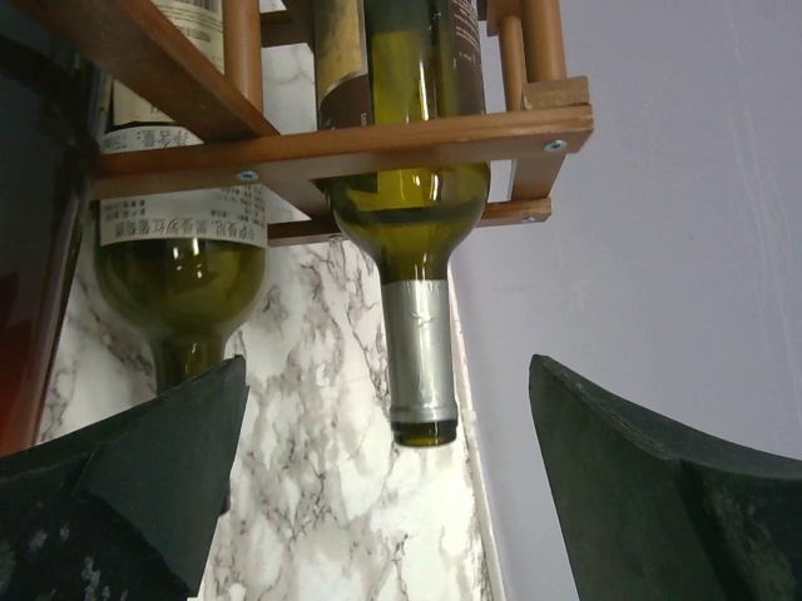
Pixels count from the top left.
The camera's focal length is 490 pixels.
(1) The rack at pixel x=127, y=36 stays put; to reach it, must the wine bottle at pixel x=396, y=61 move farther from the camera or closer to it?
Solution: closer
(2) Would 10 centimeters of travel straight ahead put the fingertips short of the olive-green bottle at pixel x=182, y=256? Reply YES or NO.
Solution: NO
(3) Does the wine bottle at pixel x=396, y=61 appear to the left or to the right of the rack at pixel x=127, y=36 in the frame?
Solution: right
